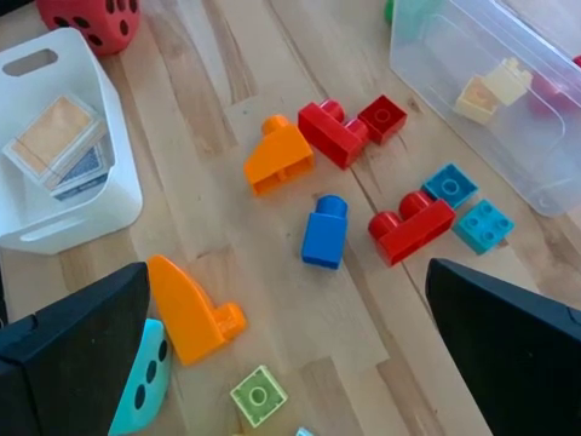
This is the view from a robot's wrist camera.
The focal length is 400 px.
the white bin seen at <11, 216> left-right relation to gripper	left
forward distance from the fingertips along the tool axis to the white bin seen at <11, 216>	10 in
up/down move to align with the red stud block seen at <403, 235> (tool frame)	down by 3 in
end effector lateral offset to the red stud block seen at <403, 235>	right by 4 in
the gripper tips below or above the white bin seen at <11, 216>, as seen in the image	below
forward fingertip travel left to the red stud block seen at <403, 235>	8 in
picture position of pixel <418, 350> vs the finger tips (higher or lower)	lower
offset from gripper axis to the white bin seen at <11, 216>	left by 10 in and down by 3 in
